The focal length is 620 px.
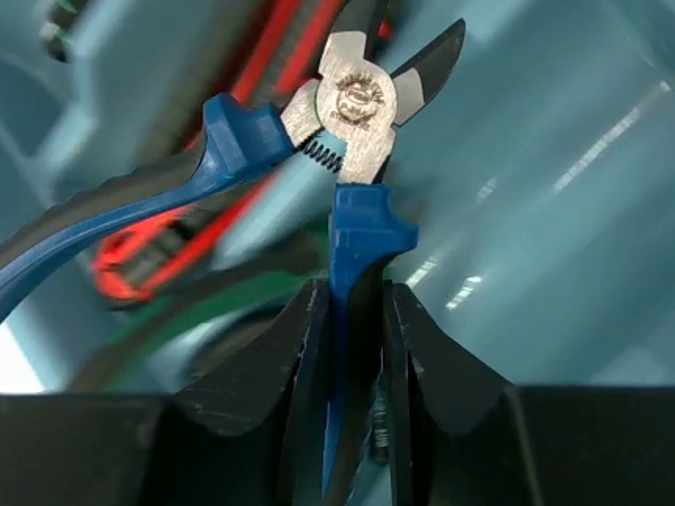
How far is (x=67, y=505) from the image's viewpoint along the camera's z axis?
3.2cm

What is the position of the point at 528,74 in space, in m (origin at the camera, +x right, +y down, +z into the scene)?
(0.075, -0.070, 0.234)

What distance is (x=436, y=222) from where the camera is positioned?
265 millimetres

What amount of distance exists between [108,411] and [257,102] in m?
0.248

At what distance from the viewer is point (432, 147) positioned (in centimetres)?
24.4

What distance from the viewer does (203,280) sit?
234 millimetres

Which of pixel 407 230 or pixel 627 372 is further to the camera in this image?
pixel 627 372

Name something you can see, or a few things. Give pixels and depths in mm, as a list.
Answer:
- teal tray (674, 71): 216 mm

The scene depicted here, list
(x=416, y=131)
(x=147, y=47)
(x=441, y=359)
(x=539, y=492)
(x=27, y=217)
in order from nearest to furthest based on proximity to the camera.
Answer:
(x=539, y=492)
(x=441, y=359)
(x=416, y=131)
(x=147, y=47)
(x=27, y=217)

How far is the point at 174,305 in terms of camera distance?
22.7 cm

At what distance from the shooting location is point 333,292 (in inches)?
5.10

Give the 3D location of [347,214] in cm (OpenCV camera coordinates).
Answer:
(0.2, -0.8, 12.6)

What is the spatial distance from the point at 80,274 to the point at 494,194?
19.4 centimetres

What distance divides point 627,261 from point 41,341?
0.243 meters

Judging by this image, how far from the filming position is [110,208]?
137mm

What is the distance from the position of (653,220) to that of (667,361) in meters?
0.075

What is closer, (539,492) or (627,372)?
(539,492)

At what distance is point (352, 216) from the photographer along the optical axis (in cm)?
12.6
